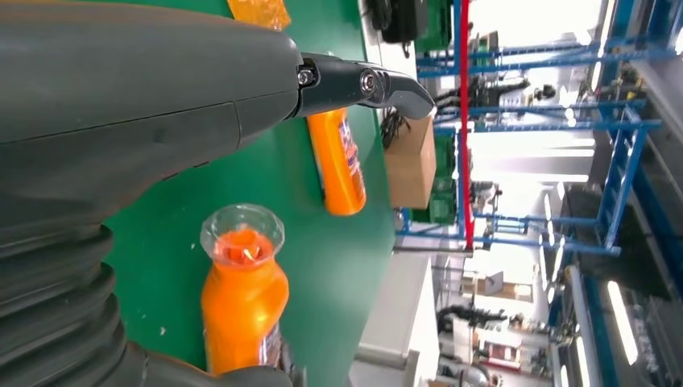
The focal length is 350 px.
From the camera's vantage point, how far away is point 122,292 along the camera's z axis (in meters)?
0.339
